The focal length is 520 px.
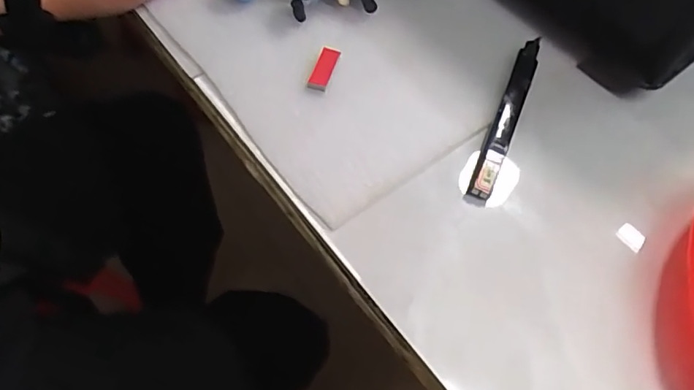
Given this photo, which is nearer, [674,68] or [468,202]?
[468,202]

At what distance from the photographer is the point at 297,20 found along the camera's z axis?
14.90 inches

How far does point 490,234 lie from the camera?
0.307 metres

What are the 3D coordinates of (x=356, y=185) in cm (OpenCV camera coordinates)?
(0.6, -0.6, 31.1)

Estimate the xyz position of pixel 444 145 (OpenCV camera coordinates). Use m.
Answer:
(0.063, -0.032, 0.334)

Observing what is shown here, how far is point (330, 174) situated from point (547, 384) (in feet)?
0.540

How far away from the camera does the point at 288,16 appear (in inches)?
15.12

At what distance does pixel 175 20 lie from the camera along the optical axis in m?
0.371

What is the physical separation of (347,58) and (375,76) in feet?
0.081

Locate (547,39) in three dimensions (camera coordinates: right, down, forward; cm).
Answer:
(14.9, -11.6, 38.5)

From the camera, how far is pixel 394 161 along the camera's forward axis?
0.324 meters

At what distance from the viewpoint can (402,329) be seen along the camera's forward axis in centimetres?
27.4

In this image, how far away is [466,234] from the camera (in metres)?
0.307

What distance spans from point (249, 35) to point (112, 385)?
11.50 inches

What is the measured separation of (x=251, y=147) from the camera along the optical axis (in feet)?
1.073

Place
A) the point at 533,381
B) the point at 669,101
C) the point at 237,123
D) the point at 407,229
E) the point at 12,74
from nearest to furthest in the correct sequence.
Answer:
the point at 533,381
the point at 407,229
the point at 237,123
the point at 669,101
the point at 12,74

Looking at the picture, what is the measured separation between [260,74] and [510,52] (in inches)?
6.92

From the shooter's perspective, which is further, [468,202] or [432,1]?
[432,1]

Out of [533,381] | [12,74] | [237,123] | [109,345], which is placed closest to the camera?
[533,381]

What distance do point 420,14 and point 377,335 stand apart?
0.574m

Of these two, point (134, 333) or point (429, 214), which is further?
point (134, 333)

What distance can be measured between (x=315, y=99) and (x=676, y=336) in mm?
254

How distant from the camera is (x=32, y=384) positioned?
15.54 inches
